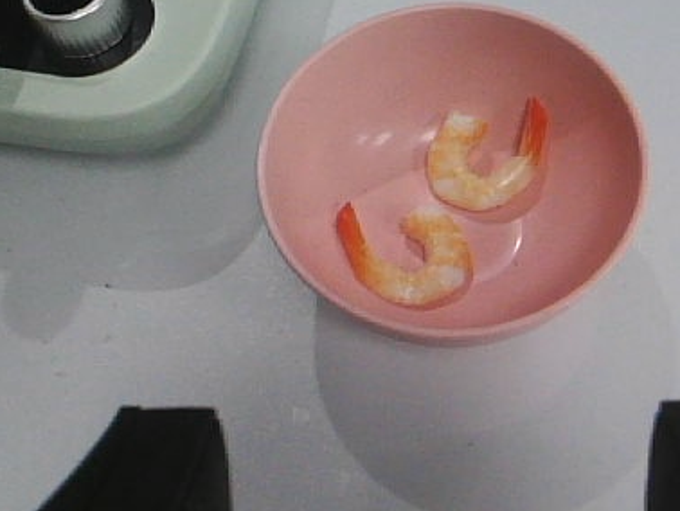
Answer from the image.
- what's the real distance pixel (178, 220) to pixel (58, 143)
- 5.5 centimetres
- Find the depth of pixel (178, 220).
- 37.3 centimetres
- If I'm looking through this camera, how far away is pixel (58, 143)?
- 34.9 centimetres
